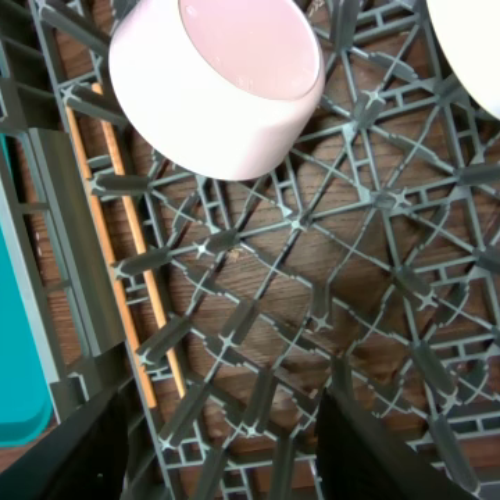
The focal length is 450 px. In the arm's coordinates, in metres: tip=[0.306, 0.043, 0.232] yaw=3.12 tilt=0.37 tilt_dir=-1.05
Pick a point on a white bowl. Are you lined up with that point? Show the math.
White bowl: pixel (217, 61)
Spot straight below the gripper: (287, 260)
Error right in the picture ≈ -0.027 m
Error up in the picture ≈ 0.106 m
Picture right, in the arm's axes = (cos(yaw), sin(yaw)) = (cos(3.12), sin(3.12)) = (-1.000, 0.022)
Picture up, in the arm's axes = (-sin(yaw), cos(yaw)) = (-0.022, -1.000)
Move = error right · picture right + error up · picture up = -0.027 · (-1.000, 0.022) + 0.106 · (-0.022, -1.000) = (0.025, -0.107) m
New position = tip + move = (0.306, 0.043) + (0.025, -0.107) = (0.331, -0.064) m
Distance to move = √(0.025² + (-0.107)²) = 0.110 m
Lined up (within 0.02 m)? 0.110 ≥ 0.02, so no
